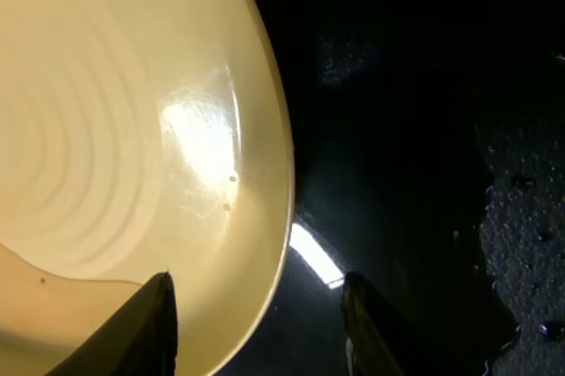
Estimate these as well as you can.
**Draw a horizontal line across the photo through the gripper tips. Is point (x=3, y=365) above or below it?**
below

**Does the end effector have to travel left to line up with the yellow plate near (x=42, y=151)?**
yes

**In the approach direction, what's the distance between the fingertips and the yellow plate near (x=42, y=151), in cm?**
4.2 centimeters

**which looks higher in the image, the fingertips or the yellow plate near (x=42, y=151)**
the yellow plate near (x=42, y=151)

